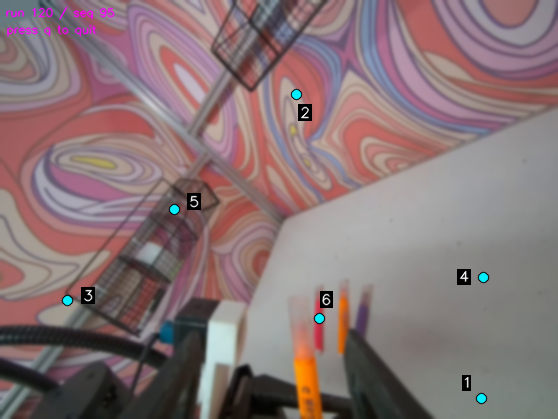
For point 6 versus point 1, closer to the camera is point 1.
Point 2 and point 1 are 59.7 cm apart.
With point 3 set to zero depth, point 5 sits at 18.4 cm.
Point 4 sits 32.9 cm from the camera.
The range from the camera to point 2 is 59.7 cm.
